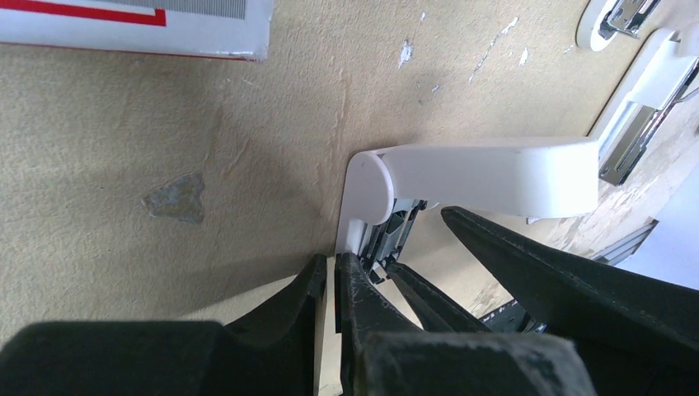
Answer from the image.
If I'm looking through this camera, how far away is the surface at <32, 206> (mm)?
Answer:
Close to 81mm.
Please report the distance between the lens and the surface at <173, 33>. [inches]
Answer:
It's roughly 2.6in from the lens.
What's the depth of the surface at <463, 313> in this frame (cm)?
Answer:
12.6cm from the camera.
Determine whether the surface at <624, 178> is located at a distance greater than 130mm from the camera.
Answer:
yes
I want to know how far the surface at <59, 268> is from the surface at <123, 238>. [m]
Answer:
Roughly 0.016m in a straight line.
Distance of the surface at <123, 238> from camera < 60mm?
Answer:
no
